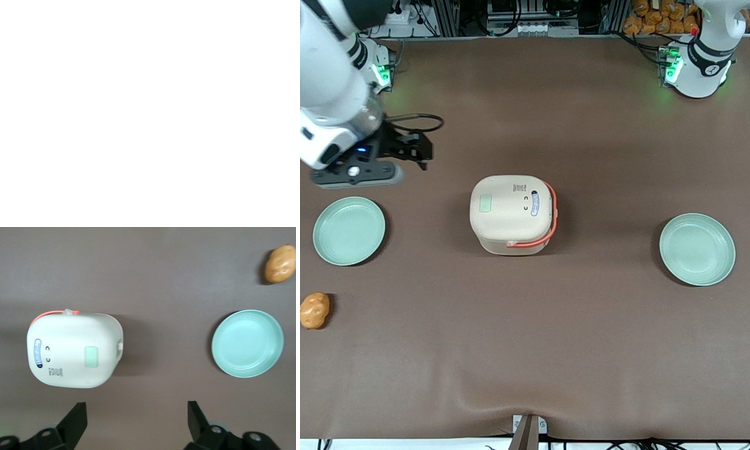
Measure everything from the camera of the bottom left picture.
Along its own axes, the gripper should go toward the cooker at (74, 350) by 15 centimeters left and 0 centimeters up.
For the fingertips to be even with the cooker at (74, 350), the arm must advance 21 centimeters.
